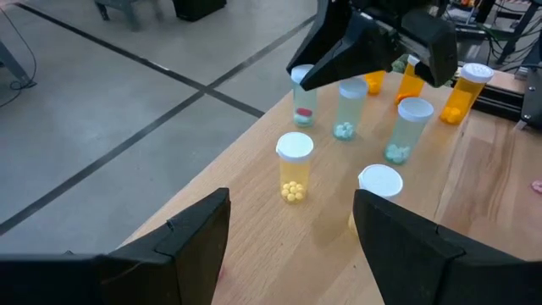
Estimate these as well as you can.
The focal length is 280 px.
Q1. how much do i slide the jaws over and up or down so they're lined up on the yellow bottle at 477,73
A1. You'd go 185 mm right and 40 mm up.

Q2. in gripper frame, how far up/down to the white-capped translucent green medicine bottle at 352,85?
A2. It's 29 mm up in the gripper's frame.

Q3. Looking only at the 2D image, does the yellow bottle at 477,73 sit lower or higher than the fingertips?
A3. In the 2D image, the yellow bottle at 477,73 appears higher than the fingertips.

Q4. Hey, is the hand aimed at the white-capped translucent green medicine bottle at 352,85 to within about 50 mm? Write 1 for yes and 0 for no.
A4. 0

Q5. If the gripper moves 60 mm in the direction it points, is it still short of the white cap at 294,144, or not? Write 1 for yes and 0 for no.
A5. 1

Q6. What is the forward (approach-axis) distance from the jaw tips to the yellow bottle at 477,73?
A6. Still 176 mm.

